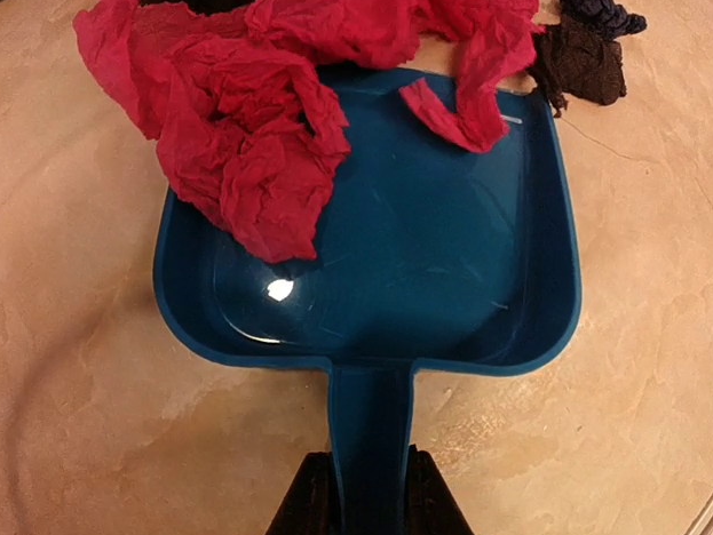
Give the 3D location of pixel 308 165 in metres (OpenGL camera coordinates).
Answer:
(-0.013, 0.028, -0.109)

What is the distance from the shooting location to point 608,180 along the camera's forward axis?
5.54 inches

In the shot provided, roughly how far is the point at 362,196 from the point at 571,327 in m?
0.075

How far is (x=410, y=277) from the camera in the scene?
4.90 inches

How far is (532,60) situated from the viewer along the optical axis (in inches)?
4.82

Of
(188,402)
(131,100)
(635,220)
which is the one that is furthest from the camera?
(635,220)

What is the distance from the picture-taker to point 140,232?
12.0 centimetres

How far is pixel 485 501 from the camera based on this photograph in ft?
0.373

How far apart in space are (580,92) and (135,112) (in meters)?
0.169

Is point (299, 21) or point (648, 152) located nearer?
point (299, 21)

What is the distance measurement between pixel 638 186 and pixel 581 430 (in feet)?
0.339

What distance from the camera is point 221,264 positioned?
0.395ft

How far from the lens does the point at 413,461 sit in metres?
0.084

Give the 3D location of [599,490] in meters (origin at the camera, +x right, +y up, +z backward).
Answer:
(0.091, -0.084, -0.117)

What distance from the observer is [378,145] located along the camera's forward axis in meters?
0.131

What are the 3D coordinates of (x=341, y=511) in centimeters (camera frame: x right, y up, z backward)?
(-0.3, -5.4, -7.9)

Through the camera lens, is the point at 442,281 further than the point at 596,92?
No

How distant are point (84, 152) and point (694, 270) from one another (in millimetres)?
258

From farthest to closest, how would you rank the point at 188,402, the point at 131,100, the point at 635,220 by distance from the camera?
the point at 635,220
the point at 188,402
the point at 131,100

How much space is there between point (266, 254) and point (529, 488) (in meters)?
0.115

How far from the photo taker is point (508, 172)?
0.134 m

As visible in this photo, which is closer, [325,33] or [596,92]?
[325,33]

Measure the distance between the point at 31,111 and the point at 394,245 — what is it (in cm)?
16.2
